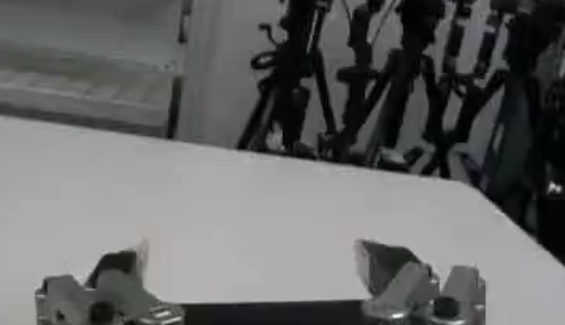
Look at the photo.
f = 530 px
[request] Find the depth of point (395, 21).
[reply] ~4.3 feet.
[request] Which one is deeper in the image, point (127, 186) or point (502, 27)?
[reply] Point (502, 27).
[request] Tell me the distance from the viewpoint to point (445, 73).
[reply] ~4.4 feet.
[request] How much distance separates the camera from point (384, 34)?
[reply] ~4.3 feet.
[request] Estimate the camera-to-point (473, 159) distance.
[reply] ~4.9 feet.
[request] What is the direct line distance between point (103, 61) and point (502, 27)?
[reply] ~3.4 feet.
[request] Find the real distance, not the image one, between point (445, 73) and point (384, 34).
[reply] ~0.6 feet.
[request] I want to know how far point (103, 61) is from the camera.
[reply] ~4.4 feet.
